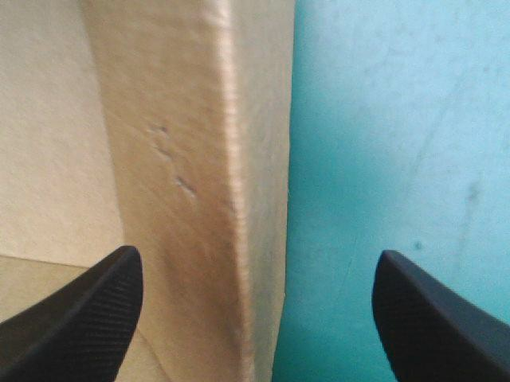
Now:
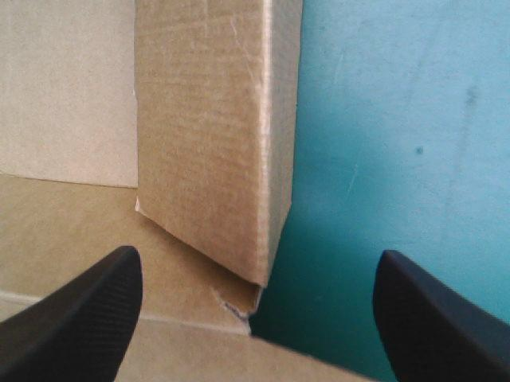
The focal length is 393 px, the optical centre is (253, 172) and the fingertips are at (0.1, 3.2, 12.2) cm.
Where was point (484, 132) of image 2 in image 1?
[486, 230]
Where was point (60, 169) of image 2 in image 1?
[42, 250]
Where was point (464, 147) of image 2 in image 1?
[465, 244]
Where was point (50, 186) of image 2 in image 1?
[33, 264]
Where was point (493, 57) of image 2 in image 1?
[498, 153]
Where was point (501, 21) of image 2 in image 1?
[508, 114]
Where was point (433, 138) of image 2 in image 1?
[432, 233]
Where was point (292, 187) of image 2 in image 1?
[286, 277]
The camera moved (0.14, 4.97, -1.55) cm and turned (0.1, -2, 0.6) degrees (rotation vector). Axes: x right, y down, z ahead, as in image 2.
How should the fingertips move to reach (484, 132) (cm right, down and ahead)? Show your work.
Match in image 1: (486, 230)
Lens distortion: small
Without the rotation = (486, 230) rotated by (-0.1, 2, -0.6) degrees = (506, 229)
Parallax in y = 229 - 132 = 97 px
Pixels from centre = 229 - 172 = 57 px
Depth = (focal length × move down - pixels from centre × move ahead) / parallax = (393 × 4.97 - 57 × (-1.55)) / 97 = (1953.21 - (-88.35)) / 97 = 2041.56 / 97 = 21.0 cm
Right of the camera = (x - centre x) × depth / focal length = (484 - 253) × 21.0 / 393 = 12.3 cm
Down from the camera = (y - centre y) × depth / focal length = (132 - 172) × 21.0 / 393 = -2.1 cm
Offset = (right, down, depth) - fingertips = (12.3, -2.1, 21.0) - (0.1, 3.2, 12.2) = (12.2, -5.3, 8.8) cm
Between the fingers? no
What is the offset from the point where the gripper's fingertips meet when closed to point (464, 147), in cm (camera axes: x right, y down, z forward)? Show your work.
Match in image 1: (465, 244)
Lens distortion: small
Without the rotation = (465, 244) rotated by (-0.1, 2, -0.6) degrees = (484, 244)
Parallax in y = 244 - 147 = 97 px
Pixels from centre = 244 - 172 = 72 px
Depth = (focal length × move down - pixels from centre × move ahead) / parallax = (393 × 4.97 - 72 × (-1.55)) / 97 = (1953.21 - (-111.6)) / 97 = 2064.81 / 97 = 21.3 cm
Right of the camera = (x - centre x) × depth / focal length = (464 - 253) × 21.3 / 393 = 11.4 cm
Down from the camera = (y - centre y) × depth / focal length = (147 - 172) × 21.3 / 393 = -1.4 cm
Offset = (right, down, depth) - fingertips = (11.4, -1.4, 21.3) - (0.1, 3.2, 12.2) = (11.3, -4.6, 9.1) cm
Between the fingers? no
